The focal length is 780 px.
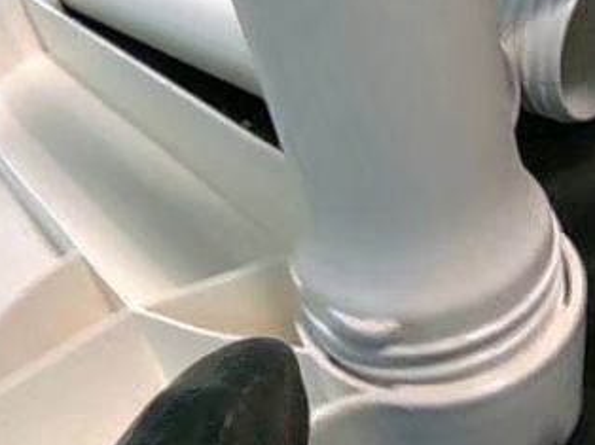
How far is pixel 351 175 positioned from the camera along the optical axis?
104 mm

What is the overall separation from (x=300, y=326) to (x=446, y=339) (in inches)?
1.06

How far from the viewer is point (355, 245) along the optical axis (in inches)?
4.41

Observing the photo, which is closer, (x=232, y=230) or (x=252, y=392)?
(x=252, y=392)

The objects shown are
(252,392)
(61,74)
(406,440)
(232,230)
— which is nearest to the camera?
(252,392)

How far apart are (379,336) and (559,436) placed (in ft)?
0.13

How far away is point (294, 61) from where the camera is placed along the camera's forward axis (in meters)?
0.10

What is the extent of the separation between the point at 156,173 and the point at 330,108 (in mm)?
144

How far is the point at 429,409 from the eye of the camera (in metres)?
0.11

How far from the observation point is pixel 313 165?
0.354 feet

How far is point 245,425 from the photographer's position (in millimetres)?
80

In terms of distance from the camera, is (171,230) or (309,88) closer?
(309,88)

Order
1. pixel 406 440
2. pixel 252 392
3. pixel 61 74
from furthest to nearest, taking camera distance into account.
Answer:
pixel 61 74
pixel 406 440
pixel 252 392

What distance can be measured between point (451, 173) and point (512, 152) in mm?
13

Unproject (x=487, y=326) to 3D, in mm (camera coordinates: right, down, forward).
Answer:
(28, 15, 110)

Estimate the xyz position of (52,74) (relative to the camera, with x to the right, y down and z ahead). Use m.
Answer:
(-0.100, -0.061, 0.341)

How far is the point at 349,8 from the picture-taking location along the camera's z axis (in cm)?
9.1

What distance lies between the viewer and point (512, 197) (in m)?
0.11

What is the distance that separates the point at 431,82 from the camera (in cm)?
9.7

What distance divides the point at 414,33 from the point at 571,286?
51mm

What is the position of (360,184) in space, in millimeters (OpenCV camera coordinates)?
(9, -5, 105)

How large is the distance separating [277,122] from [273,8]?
20 millimetres
